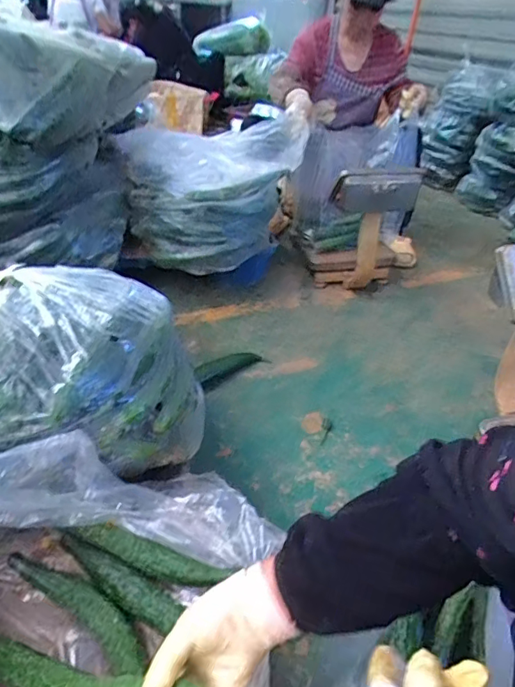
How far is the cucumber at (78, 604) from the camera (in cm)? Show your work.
Endpoints: (19, 554), (138, 674)
Real size ≈ 19.9 cm
Apparent size = √((138 − 19)² + (674 − 554)²) = 169 px
Focal length ≈ 490 px
Depth = focal length × real size / apparent size = 490 × 19.9 / 169 = 57.7 cm
